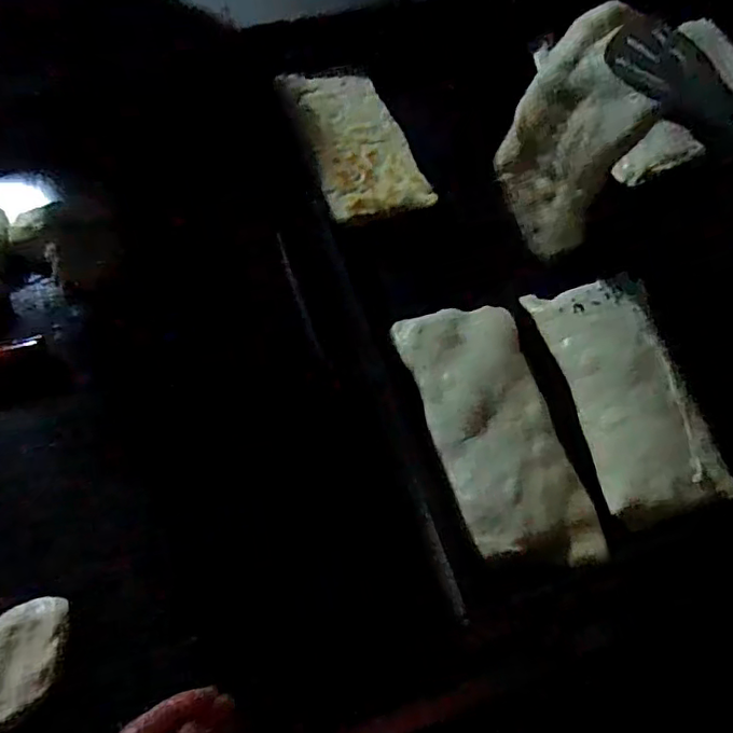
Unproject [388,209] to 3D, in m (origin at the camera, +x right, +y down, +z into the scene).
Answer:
(0.019, -0.126, 0.491)

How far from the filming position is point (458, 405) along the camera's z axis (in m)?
0.416

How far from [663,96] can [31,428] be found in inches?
27.17

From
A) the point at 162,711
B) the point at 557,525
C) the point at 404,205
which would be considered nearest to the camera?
the point at 162,711

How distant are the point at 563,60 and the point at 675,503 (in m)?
0.288

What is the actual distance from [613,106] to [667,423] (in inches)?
8.26

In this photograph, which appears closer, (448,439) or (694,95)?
(694,95)

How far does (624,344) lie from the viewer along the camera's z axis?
432mm

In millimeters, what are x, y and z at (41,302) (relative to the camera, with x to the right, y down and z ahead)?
(-353, -70, 682)

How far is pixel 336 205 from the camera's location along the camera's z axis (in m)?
0.491

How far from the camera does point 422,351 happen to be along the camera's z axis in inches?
17.23

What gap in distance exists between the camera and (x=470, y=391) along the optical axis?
0.419 meters

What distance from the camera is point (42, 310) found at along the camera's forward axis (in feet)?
2.240

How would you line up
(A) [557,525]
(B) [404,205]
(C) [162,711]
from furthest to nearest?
1. (B) [404,205]
2. (A) [557,525]
3. (C) [162,711]

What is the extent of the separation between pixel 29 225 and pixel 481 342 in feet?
1.688

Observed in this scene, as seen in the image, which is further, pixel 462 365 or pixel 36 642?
pixel 36 642

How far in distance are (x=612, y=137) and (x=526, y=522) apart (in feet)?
0.791

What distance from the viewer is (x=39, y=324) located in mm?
682

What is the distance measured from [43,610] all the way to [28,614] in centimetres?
1.2

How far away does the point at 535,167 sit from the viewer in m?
0.434

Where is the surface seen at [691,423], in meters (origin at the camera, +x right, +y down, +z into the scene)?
(0.227, 0.039, 0.414)

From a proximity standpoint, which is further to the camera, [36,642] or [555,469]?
[36,642]

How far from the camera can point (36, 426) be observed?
702mm
